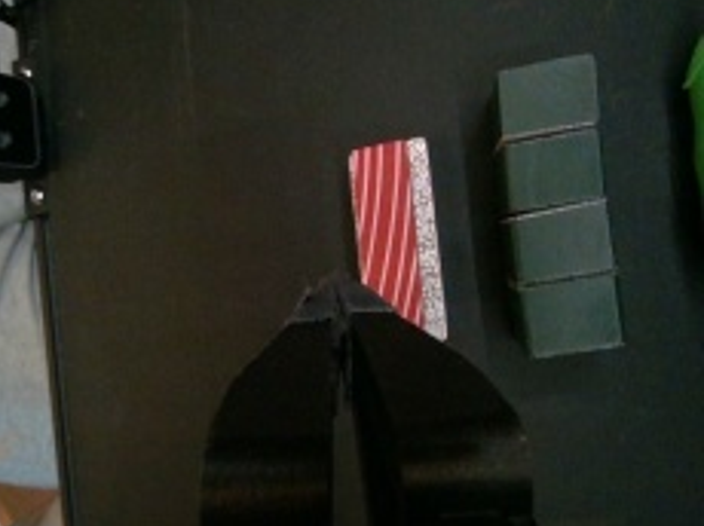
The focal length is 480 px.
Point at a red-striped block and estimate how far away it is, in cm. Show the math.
Position in the image: (393, 181)
Edge pixels: (360, 246), (436, 237)
Size in the image = sqrt((436 - 360)^2 + (246 - 237)^2) = 77 px
Actual size: about 3.4 cm
Distance from the camera = focal length * actual size / size in the image = 480 * 3.4 / 77 = 21.2 cm
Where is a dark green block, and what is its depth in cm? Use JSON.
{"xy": [558, 169], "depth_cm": 18.9}
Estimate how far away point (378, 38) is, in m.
0.24
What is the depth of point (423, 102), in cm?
23.5
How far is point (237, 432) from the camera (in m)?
0.07
